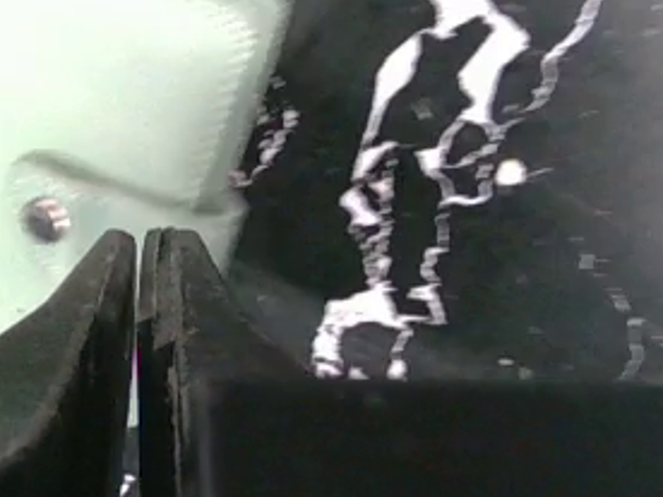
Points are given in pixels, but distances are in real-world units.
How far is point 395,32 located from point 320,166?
30mm

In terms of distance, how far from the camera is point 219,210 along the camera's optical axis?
17.9 centimetres

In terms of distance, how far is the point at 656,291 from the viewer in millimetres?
175

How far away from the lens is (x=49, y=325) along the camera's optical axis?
0.105 meters

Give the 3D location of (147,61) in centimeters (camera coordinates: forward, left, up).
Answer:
(16.5, 3.3, 3.4)

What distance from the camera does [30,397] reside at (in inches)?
3.30

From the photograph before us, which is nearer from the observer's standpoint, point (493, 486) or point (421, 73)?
point (493, 486)

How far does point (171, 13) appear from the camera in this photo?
16.1cm

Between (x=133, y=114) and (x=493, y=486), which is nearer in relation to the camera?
(x=493, y=486)

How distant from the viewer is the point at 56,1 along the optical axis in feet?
0.540

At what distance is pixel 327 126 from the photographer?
0.178 m

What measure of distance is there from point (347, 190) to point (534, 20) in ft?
0.151

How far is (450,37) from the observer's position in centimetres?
16.6

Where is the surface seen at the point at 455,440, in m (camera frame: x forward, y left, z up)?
(0.037, -0.004, -0.007)

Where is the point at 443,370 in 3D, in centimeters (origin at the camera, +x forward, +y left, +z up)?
(19.1, -2.1, -2.3)

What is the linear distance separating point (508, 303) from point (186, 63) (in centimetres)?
7.4

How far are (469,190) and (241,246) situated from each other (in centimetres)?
4.7

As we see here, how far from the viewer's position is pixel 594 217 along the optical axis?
0.567 feet

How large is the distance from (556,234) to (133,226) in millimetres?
77

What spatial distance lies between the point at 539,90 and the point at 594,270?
0.112 feet
